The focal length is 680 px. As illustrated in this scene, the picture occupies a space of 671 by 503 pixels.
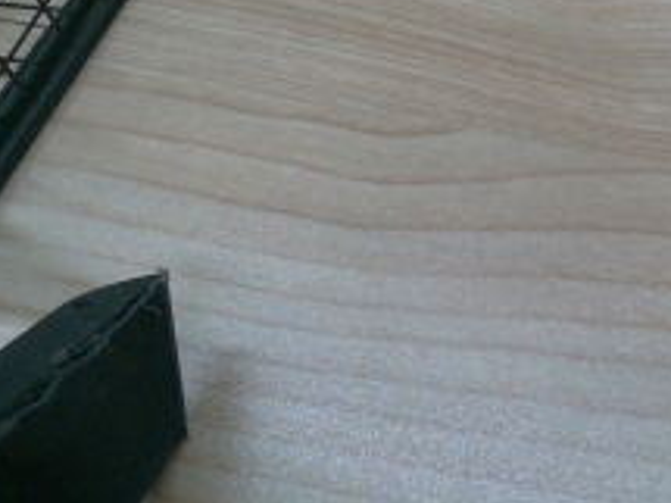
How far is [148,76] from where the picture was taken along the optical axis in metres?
0.132

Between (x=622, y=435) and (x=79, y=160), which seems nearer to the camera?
(x=622, y=435)

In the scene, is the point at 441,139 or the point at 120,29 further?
the point at 120,29

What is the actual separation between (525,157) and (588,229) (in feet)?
0.055

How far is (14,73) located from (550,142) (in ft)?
0.312

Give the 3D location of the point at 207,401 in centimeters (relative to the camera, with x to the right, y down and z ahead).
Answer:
(-1.8, 2.2, 10.2)

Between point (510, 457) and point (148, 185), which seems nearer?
point (510, 457)

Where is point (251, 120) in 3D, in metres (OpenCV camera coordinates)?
(-0.014, -0.023, 0.124)

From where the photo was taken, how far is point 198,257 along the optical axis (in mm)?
113

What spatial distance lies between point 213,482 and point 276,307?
1.04 inches

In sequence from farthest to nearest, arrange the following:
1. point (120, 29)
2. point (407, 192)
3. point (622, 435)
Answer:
1. point (120, 29)
2. point (407, 192)
3. point (622, 435)

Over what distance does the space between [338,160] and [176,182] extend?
1.08 inches

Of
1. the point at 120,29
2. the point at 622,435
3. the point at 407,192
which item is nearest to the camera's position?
the point at 622,435

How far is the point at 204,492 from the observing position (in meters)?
0.096

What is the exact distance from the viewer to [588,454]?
0.293 ft

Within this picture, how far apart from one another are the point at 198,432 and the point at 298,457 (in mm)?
15

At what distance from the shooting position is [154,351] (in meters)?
0.080

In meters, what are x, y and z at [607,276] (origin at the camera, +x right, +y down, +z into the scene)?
(0.042, 0.004, 0.100)

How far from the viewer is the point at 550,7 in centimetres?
12.7

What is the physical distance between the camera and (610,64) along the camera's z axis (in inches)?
4.68

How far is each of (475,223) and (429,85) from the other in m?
0.030

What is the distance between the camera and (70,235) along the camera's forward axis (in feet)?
0.388

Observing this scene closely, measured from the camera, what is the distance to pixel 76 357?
0.225 ft
